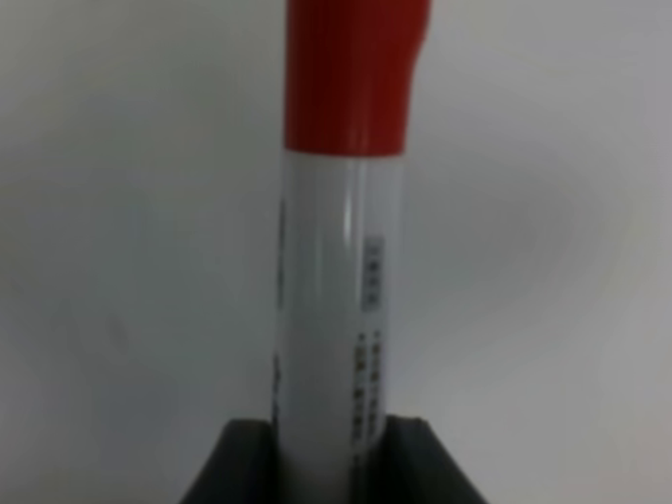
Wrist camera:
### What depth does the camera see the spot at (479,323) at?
Looks like 189 mm.

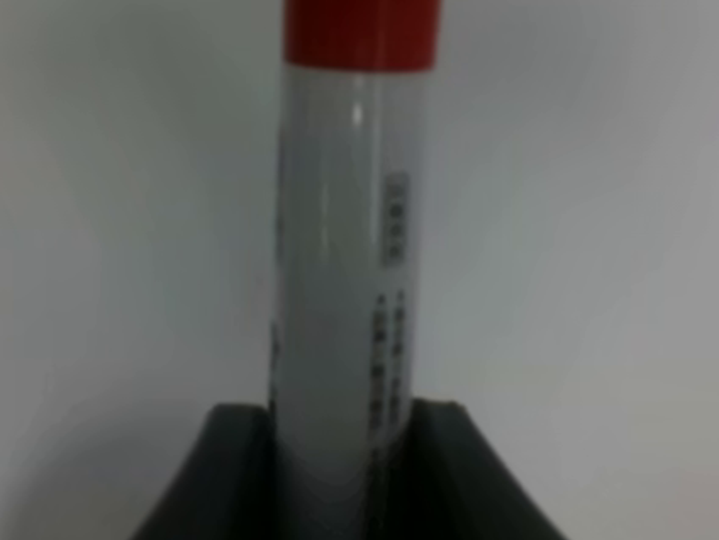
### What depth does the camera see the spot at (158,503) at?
Looks like 93 mm.

